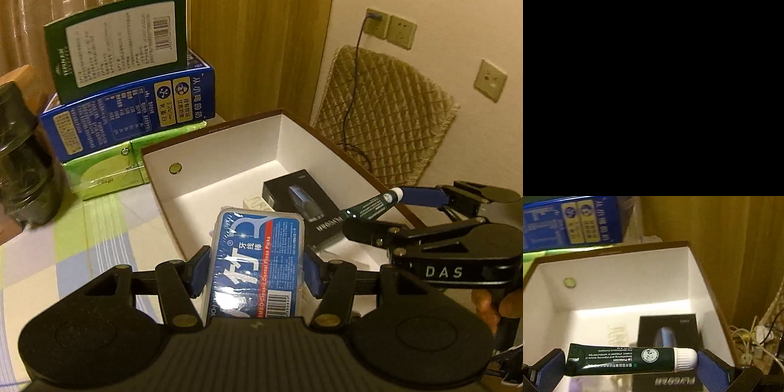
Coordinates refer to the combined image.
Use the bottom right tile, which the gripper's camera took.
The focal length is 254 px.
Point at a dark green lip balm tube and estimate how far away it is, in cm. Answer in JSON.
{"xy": [627, 358], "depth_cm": 13.6}
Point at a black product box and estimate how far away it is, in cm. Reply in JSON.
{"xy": [667, 339], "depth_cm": 31.1}
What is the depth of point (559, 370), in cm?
12.3
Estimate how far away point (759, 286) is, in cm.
77.5
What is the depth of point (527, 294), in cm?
33.7
